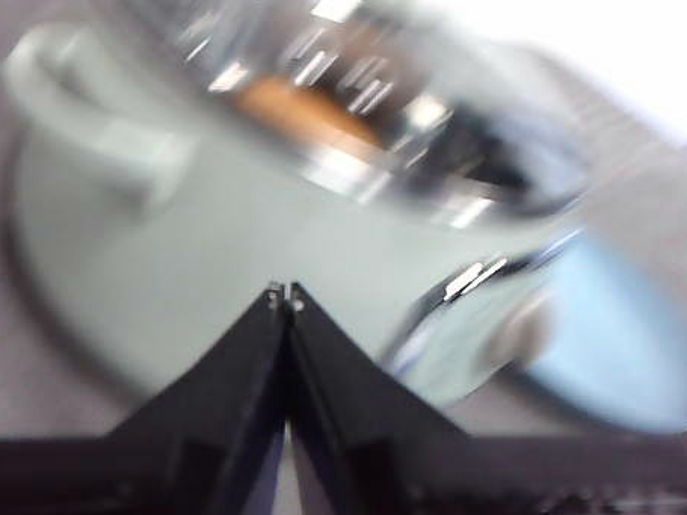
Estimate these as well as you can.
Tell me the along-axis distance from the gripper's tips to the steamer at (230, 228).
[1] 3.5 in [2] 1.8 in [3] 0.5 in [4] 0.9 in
[1]
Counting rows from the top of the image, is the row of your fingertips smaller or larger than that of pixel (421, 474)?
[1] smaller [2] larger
[1]
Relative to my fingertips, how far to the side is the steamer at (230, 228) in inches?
Left 0.7 in
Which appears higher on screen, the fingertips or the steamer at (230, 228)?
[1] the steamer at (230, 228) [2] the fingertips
[1]
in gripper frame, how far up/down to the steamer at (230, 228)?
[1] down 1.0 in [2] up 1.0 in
[1]
